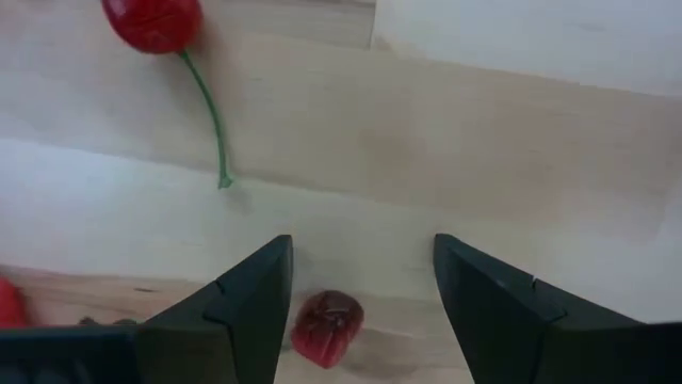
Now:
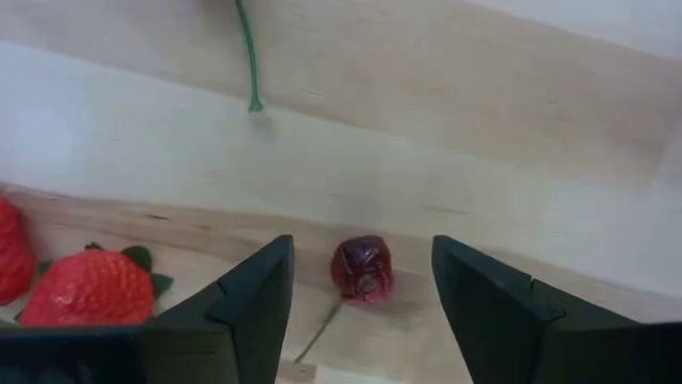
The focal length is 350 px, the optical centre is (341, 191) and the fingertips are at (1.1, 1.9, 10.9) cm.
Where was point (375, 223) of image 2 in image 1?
[351, 285]
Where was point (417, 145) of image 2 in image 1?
[392, 205]
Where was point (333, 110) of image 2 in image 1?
[304, 178]
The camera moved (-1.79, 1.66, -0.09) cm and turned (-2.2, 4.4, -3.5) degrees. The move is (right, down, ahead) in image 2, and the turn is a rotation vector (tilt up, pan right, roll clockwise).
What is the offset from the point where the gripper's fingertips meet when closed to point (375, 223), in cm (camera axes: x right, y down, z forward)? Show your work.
Match in image 1: (351, 285)
Lens distortion: small
Corrected for the turn = (351, 285) rotated by (2.2, -4.4, 3.5) degrees = (319, 270)
Parallax in x = 319 - 375 = -56 px
Pixels from centre = 319 - 341 = -22 px
Depth = (focal length · move right - pixels from centre · move ahead) / parallax = (350 · (-1.79) - (-22) · (-0.09)) / (-56) = (-626.5 - 1.98) / (-56) = -628.48 / (-56) = 11.2 cm
Right of the camera = (x - centre x) · depth / focal length = (375 - 341) · 11.2 / 350 = 1.1 cm
Down from the camera = (y - centre y) · depth / focal length = (223 - 191) · 11.2 / 350 = 1.0 cm
From the fingertips = (right, down, depth) - fingertips = (1.1, 1.0, 11.2) - (1.1, 1.9, 10.9) = (0.0, -0.9, 0.3) cm
Would closing now pinch that exact spot? maybe
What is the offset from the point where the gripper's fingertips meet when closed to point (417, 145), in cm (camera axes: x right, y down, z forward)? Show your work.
Match in image 1: (392, 205)
Lens distortion: small
Corrected for the turn = (392, 205) rotated by (2.2, -4.4, 3.5) degrees = (364, 194)
Parallax in x = 364 - 417 = -53 px
Pixels from centre = 364 - 341 = 23 px
Depth = (focal length · move right - pixels from centre · move ahead) / parallax = (350 · (-1.79) - 23 · (-0.09)) / (-53) = (-626.5 - (-2.07)) / (-53) = -624.43 / (-53) = 11.8 cm
Right of the camera = (x - centre x) · depth / focal length = (417 - 341) · 11.8 / 350 = 2.6 cm
Down from the camera = (y - centre y) · depth / focal length = (145 - 191) · 11.8 / 350 = -1.6 cm
From the fingertips = (right, down, depth) - fingertips = (2.6, -1.6, 11.8) - (1.1, 1.9, 10.9) = (1.5, -3.5, 0.9) cm
Would closing now pinch that exact spot? no
